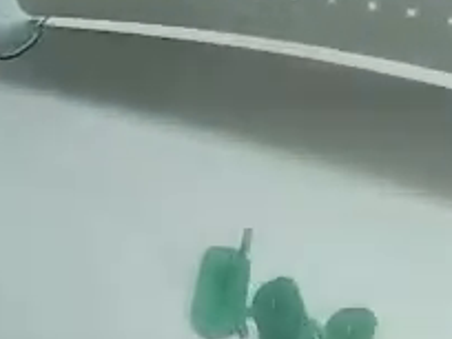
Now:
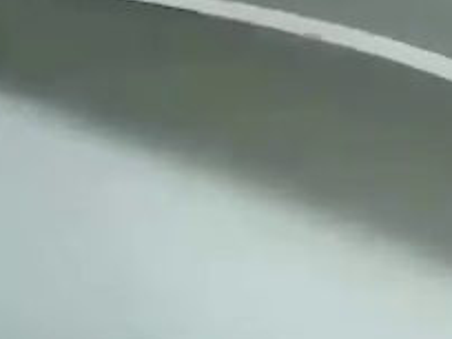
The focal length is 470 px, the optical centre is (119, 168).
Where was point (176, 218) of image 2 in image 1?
[238, 171]
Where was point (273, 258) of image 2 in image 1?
[304, 188]
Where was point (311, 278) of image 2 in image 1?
[330, 198]
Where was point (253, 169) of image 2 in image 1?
[287, 140]
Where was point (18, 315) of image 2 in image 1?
[130, 242]
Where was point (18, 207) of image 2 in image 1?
[123, 174]
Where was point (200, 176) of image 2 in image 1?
[252, 146]
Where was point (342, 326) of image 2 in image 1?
[353, 224]
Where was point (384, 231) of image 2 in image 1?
[374, 169]
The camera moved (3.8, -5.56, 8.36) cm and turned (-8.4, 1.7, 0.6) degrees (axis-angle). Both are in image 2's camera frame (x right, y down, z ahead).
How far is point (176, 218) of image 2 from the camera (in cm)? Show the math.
Match in image 1: (238, 171)
Lens distortion: small
With the camera's turn undone = (238, 171) rotated by (8.4, -1.7, -0.6) degrees = (224, 101)
Disparity in y = 101 - 218 = -117 px
Pixels from centre = 101 - 168 = -67 px
Depth = (focal length * move down - pixels from centre * move ahead) / disparity = (470 * (-5.56) - (-67) * 8.36) / (-117) = (-2613.2 - (-560.12)) / (-117) = -2053.08 / (-117) = 17.5 cm
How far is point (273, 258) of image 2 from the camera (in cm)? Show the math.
Match in image 1: (304, 188)
Lens distortion: too large to triangulate
Depth by eye ~ 15.3 cm
